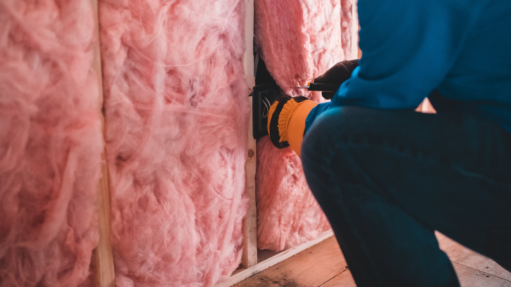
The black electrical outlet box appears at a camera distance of 97.3cm.
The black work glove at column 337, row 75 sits 88.1cm from the camera.
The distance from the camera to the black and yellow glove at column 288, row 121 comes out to 90.7cm.
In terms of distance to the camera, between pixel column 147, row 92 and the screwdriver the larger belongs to the screwdriver.
